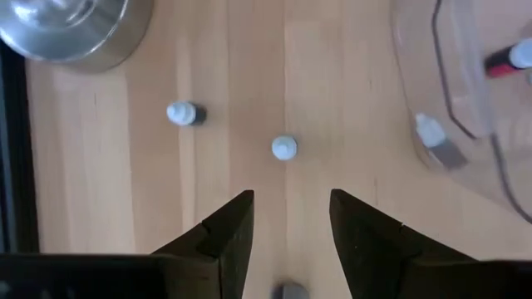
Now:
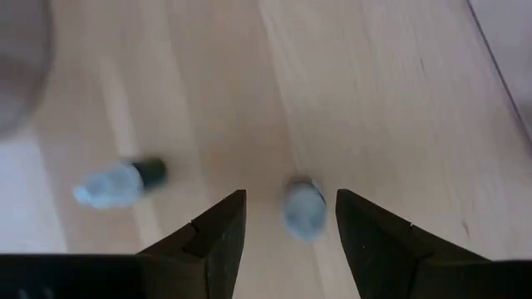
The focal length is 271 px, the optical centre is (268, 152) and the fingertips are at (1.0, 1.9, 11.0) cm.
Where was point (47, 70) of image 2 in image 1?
[143, 36]
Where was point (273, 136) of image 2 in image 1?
[275, 108]
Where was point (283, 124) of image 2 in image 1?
[282, 101]
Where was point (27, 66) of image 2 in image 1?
[133, 31]
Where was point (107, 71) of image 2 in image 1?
[182, 44]
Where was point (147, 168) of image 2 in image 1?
[198, 109]
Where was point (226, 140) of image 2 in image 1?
[247, 104]
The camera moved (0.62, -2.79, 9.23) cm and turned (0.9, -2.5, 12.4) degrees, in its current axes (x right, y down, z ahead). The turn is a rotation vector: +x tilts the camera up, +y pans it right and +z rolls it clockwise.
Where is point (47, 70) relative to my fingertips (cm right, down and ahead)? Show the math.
Match in image 1: (143, 36)
Lens distortion: small
Corrected for the turn = (143, 36) rotated by (-0.9, 2.5, -12.4) degrees = (137, 71)
Disparity in x = 137 − 47 = 90 px
Pixels from centre = 137 − 268 = -131 px
Depth = (focal length × move right − pixels from centre × move ahead) ÷ disparity = (271 × 0.62 − (-131) × 9.23) ÷ 90 = (168.02 − (-1209.13)) ÷ 90 = 1377.15 ÷ 90 = 15.3 cm
Right of the camera ≈ -12.7 cm
Down from the camera ≈ -4.8 cm
From the fingertips = (right, down, depth) − fingertips = (-12.7, -4.8, 15.3) − (1.0, 1.9, 11.0) = (-13.7, -6.7, 4.3) cm
Between the fingers? no
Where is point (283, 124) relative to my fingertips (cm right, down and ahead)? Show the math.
Match in image 1: (282, 101)
Lens distortion: small
Corrected for the turn = (282, 101) rotated by (-0.9, 2.5, -12.4) degrees = (283, 102)
Disparity in y = 102 − 124 = -22 px
Pixels from centre = 102 − 152 = -50 px
Depth = (focal length × move down − pixels from centre × move ahead) ÷ disparity = (271 × (-2.79) − (-50) × 9.23) ÷ (-22) = (-756.09 − (-461.5)) ÷ (-22) = -294.59 ÷ (-22) = 13.4 cm
Right of the camera = (x − centre x) × depth ÷ focal length = (283 − 268) × 13.4 ÷ 271 = 0.7 cm
Down from the camera = (y − centre y) × depth ÷ focal length = (124 − 152) × 13.4 ÷ 271 = -1.4 cm
From the fingertips = (right, down, depth) − fingertips = (0.7, -1.4, 13.4) − (1.0, 1.9, 11.0) = (-0.3, -3.3, 2.4) cm
Between the fingers? no
